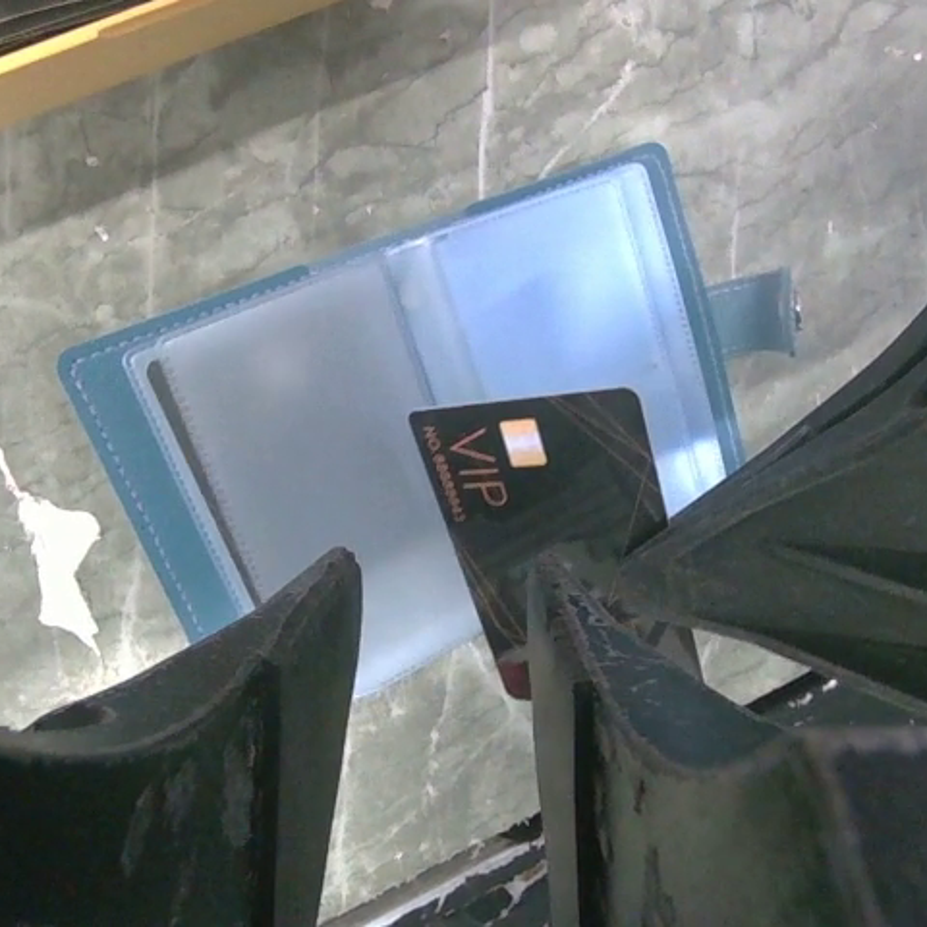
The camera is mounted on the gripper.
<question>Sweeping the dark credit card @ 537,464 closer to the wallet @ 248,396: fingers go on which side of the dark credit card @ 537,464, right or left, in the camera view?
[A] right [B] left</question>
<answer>[A] right</answer>
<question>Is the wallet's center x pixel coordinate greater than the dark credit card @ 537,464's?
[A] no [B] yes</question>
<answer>[A] no</answer>
